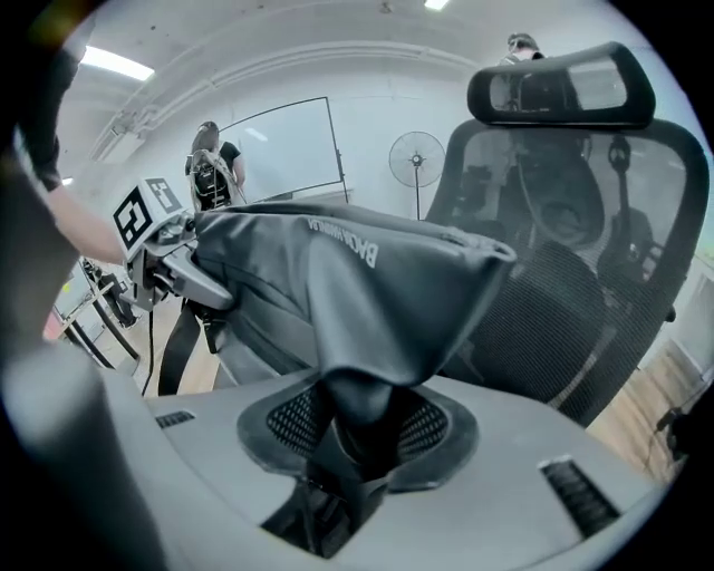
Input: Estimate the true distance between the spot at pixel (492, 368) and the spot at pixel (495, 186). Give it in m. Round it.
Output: 0.31
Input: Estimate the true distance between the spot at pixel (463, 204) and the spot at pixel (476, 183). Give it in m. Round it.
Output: 0.05
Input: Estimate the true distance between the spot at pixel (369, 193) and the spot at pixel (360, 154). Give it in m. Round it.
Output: 0.63
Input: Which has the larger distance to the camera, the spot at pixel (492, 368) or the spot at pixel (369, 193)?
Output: spot at pixel (369, 193)
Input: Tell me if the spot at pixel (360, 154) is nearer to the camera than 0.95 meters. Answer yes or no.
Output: no
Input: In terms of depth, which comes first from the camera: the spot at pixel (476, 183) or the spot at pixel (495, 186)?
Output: spot at pixel (495, 186)
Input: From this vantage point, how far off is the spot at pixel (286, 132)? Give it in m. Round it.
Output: 1.30
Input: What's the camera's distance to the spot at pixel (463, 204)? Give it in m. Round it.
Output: 0.28
